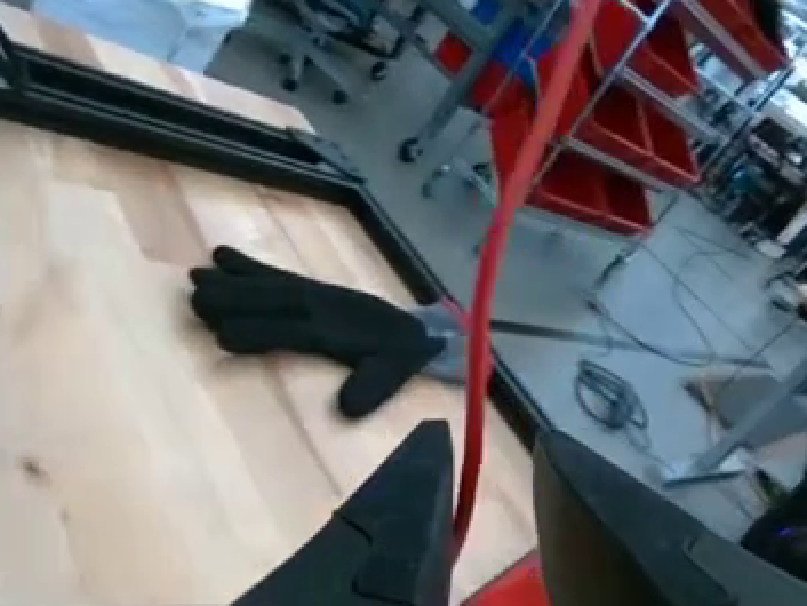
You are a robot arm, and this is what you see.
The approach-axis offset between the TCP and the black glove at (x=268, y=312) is 12.1 in.
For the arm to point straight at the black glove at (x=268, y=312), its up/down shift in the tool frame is 3.3 in down.
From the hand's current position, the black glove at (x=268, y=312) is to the left.
